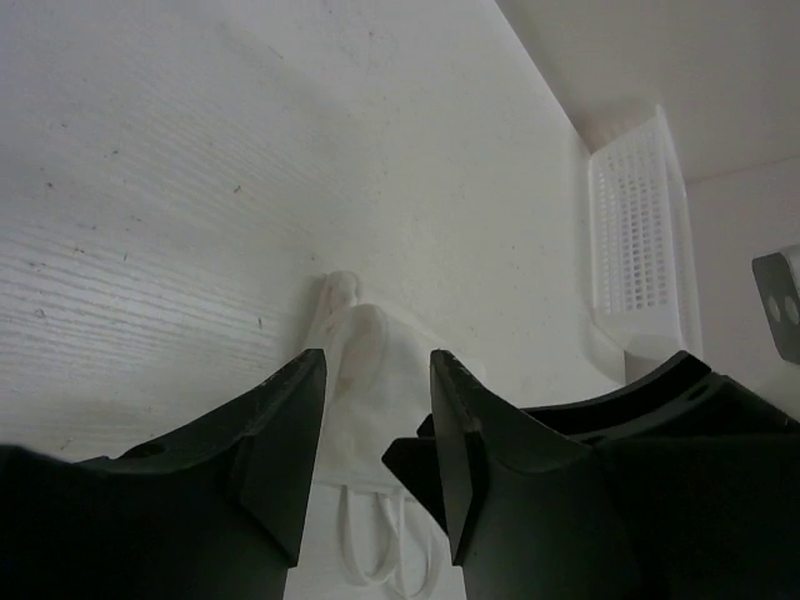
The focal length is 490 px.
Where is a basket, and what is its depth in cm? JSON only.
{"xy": [643, 259], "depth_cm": 61.5}
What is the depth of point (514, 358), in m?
0.45
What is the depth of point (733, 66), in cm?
60.2
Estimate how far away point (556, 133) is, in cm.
63.0
